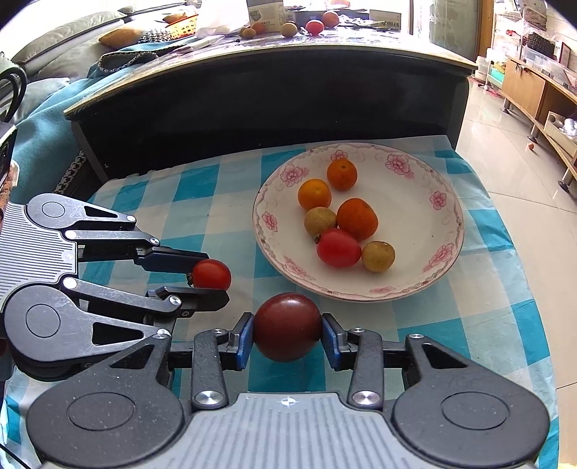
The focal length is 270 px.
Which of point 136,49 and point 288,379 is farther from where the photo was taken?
point 136,49

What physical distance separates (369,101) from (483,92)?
200.2cm

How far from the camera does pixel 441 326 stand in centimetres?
17.6

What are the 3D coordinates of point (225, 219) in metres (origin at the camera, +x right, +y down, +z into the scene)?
(-0.066, -0.037, 0.274)

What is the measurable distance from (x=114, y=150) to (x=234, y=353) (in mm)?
469

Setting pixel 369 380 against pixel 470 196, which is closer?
pixel 369 380

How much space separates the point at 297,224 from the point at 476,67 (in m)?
0.28

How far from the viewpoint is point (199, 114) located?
1.000 feet

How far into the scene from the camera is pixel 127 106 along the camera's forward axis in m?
0.30

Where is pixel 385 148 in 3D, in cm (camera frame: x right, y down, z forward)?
(10.2, -11.2, 25.3)

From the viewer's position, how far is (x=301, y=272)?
0.647 ft

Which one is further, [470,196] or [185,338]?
[470,196]

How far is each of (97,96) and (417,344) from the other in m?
0.49

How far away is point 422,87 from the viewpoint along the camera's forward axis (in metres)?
0.24

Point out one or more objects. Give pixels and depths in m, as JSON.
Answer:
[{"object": "flowered plate", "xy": [447, 224], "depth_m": 0.200}]

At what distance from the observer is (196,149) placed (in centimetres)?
34.7

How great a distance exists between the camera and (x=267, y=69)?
9.85 inches

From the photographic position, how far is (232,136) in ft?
1.07
